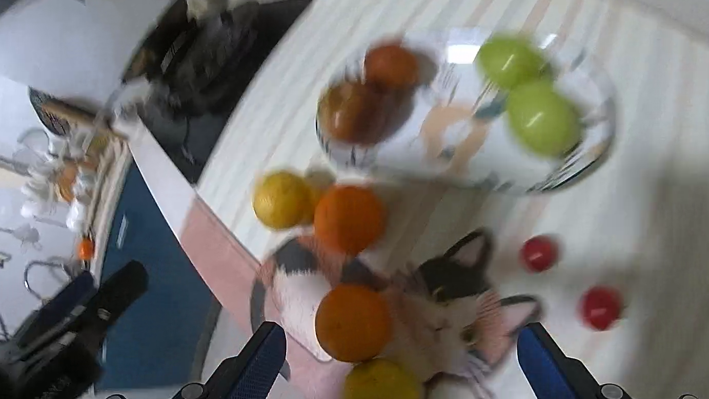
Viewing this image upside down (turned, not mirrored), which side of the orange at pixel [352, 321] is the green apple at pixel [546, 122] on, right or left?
Left.
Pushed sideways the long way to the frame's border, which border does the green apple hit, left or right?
Left.
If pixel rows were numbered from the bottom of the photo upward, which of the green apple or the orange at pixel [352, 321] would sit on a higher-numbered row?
The green apple.
